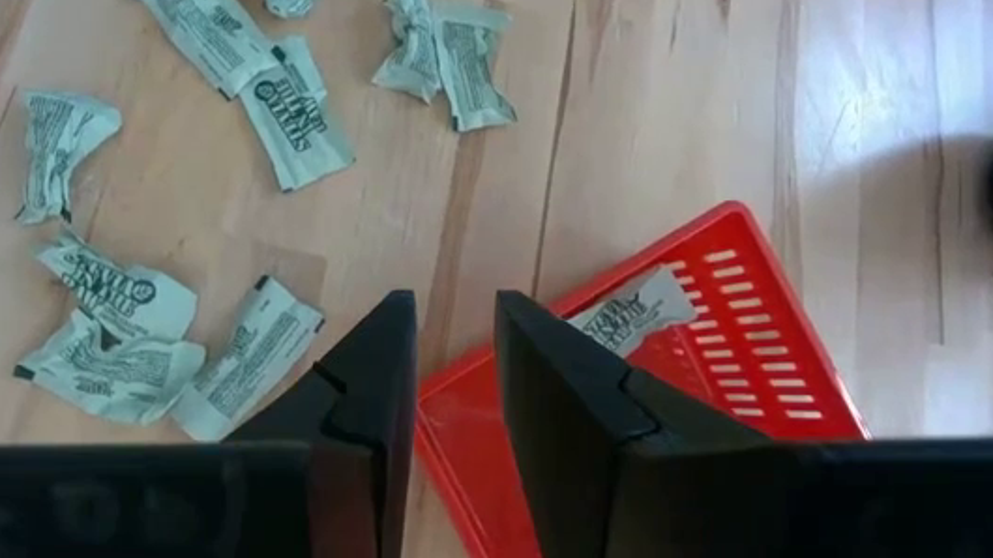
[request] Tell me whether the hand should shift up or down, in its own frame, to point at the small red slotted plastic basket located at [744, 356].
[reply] Move the gripper down.
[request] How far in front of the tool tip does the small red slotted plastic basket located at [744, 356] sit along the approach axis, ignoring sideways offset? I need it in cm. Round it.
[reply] 12cm in the pointing direction.
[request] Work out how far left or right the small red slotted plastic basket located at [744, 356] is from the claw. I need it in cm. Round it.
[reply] Should be 13cm right.
